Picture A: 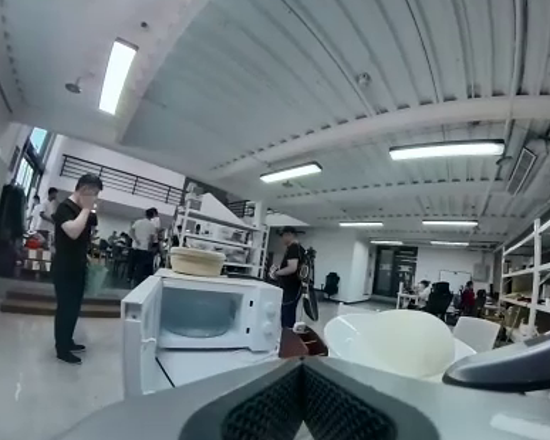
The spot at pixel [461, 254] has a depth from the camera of 4.24 m.
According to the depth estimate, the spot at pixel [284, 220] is 5.65 m from the camera.
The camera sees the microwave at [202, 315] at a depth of 0.72 m.
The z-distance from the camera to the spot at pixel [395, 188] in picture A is 3.62 m.
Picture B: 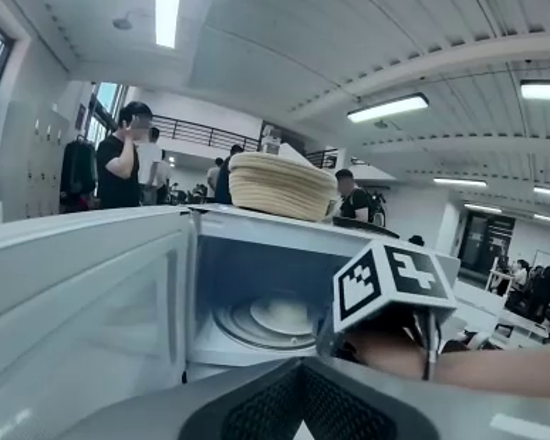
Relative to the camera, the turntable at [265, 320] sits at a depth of 0.38 m.
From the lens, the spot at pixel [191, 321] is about 0.29 m away.
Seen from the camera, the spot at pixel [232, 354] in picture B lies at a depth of 0.30 m.
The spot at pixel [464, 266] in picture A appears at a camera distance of 4.15 m.
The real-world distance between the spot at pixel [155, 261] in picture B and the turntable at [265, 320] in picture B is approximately 0.26 m.
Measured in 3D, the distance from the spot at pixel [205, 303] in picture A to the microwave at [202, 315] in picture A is 0.05 m.
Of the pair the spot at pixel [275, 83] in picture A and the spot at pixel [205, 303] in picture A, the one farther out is the spot at pixel [275, 83] in picture A.
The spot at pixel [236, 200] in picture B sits 0.39 m from the camera.
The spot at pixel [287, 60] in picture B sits 2.34 m from the camera.
